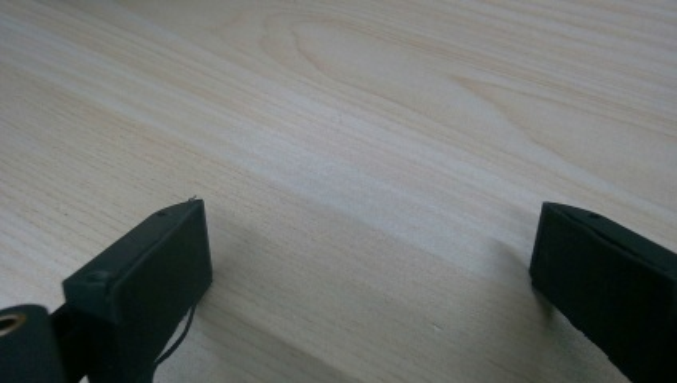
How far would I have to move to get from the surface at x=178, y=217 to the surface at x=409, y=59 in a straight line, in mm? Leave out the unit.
108
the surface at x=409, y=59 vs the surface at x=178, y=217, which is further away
surface at x=409, y=59
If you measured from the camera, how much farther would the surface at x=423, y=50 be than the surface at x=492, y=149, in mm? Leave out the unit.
23
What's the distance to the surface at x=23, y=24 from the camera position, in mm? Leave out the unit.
150
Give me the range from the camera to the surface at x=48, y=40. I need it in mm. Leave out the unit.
146
